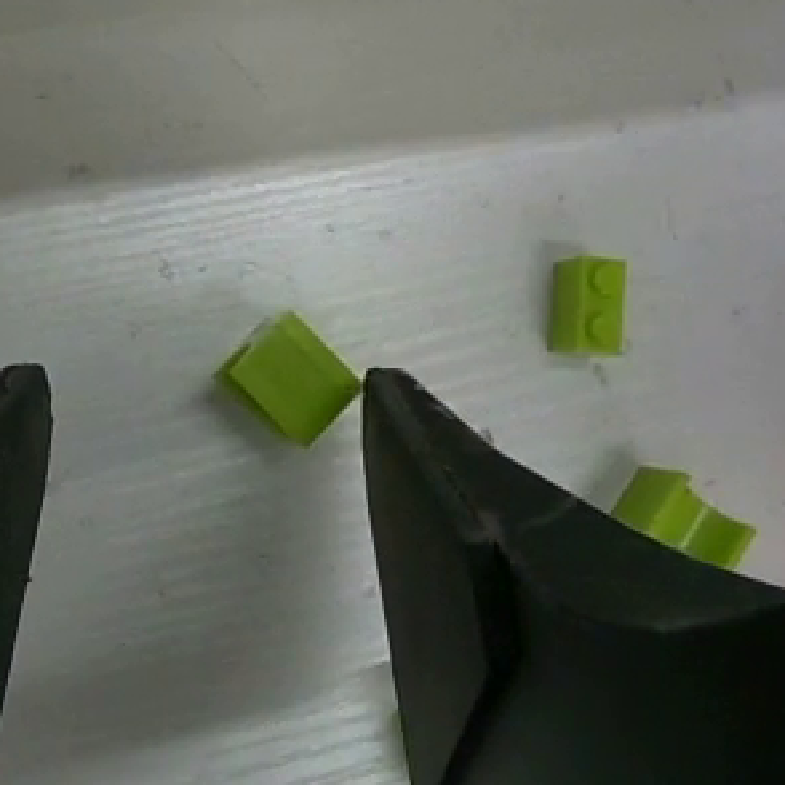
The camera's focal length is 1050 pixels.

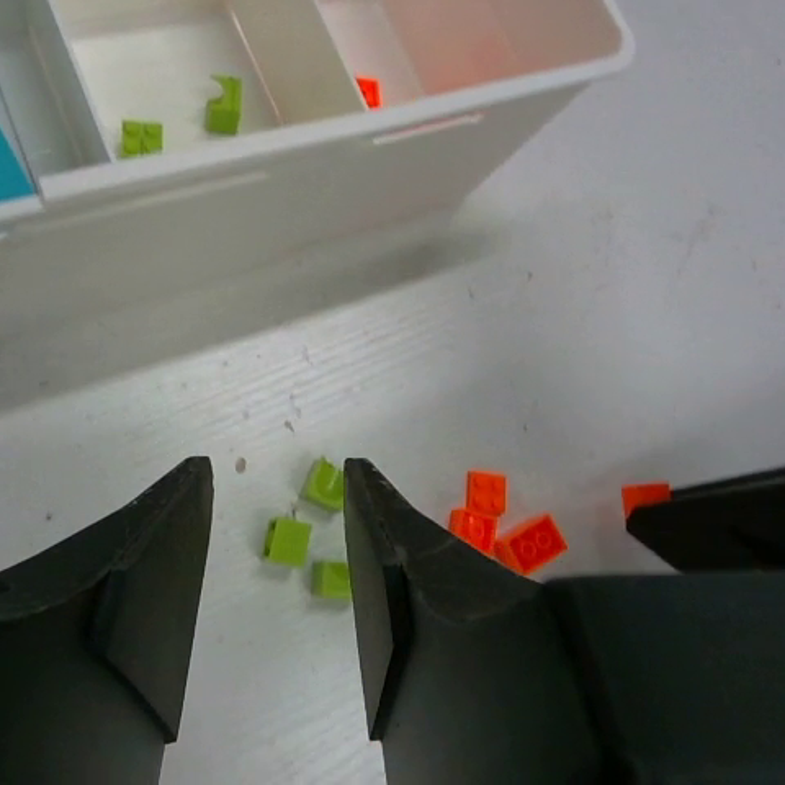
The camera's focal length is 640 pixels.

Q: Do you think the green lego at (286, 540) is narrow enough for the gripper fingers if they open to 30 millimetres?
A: yes
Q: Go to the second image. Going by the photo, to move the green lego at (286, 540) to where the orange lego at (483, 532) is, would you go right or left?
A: right
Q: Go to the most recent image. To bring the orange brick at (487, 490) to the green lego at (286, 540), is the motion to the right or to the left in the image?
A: left
